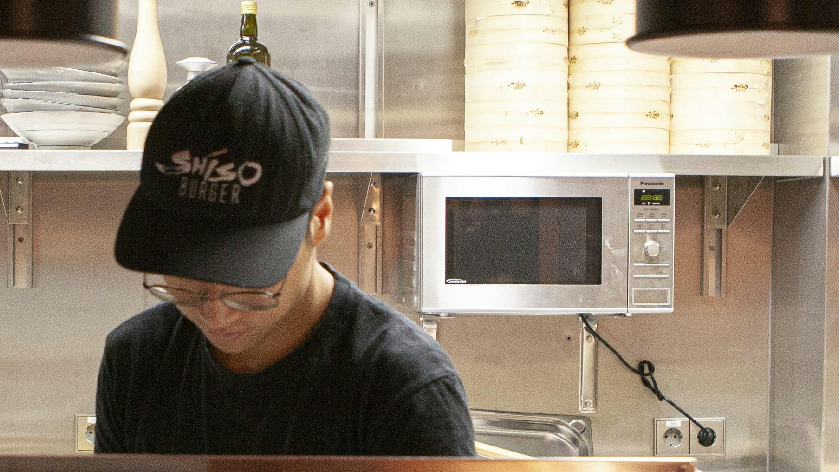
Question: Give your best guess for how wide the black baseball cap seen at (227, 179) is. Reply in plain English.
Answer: I'd estimate 0.16 metres.

